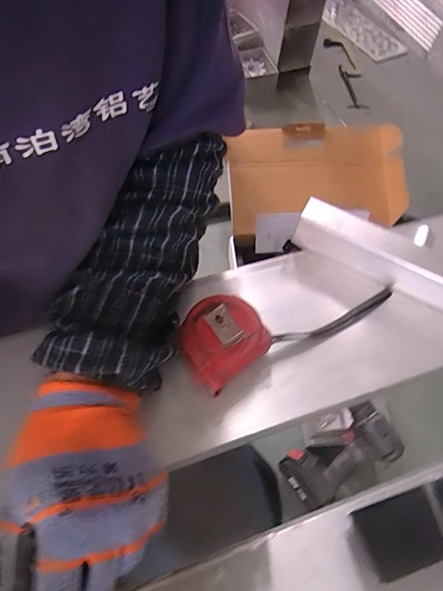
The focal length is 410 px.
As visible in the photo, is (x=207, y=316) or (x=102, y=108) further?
(x=207, y=316)

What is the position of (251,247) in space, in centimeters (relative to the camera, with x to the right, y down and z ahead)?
(7.6, -12.4, 104.2)

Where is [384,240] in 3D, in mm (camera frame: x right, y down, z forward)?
(151, -51, 375)

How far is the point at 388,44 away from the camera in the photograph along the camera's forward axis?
1585 millimetres

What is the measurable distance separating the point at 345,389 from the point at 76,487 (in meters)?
0.230

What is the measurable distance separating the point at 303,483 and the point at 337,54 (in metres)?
1.489

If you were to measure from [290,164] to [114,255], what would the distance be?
2.910 feet

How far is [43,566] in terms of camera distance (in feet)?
0.691

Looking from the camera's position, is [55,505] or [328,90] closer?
[55,505]

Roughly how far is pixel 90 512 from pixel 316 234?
292 millimetres

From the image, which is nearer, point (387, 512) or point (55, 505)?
point (55, 505)

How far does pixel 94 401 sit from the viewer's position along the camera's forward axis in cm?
26.9

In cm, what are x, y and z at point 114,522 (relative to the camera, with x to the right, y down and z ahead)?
(-6.2, 13.0, 23.4)

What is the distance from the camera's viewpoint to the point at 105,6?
0.185 m

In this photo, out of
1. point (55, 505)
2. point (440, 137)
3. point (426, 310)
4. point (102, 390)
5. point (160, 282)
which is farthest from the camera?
point (440, 137)

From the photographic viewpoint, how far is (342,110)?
4.624 ft

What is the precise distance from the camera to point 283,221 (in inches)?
40.67

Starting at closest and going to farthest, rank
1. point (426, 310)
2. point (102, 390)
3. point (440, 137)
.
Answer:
point (102, 390)
point (426, 310)
point (440, 137)

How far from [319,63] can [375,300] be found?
1.433 metres

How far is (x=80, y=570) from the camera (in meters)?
0.217

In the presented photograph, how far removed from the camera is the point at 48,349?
27.8cm

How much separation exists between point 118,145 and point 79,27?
7.2cm

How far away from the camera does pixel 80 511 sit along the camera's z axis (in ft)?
0.726
